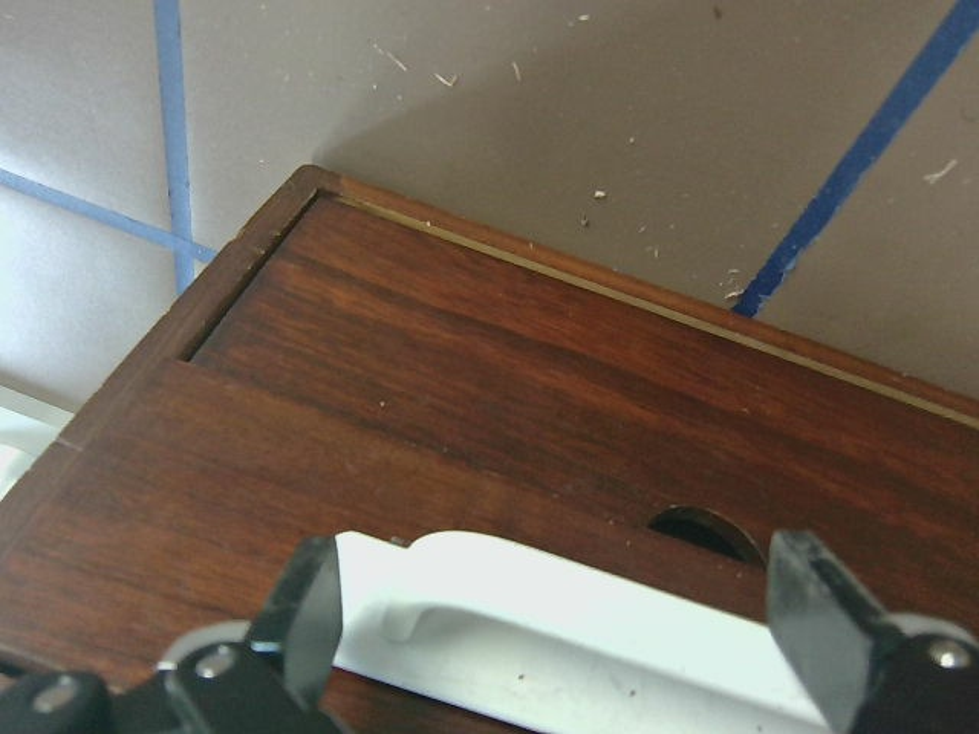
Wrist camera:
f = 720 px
For the next grasp on the handle at column 612, row 613, shift left or shift right? Reply in plain English. To line up with the handle at column 612, row 613, the gripper must shift right.
How far forward must the end effector still travel before its fingertips draw level with the handle at column 612, row 613? Reply in plain English. The approach depth from the fingertips to the handle at column 612, row 613 is about 0.7 cm.
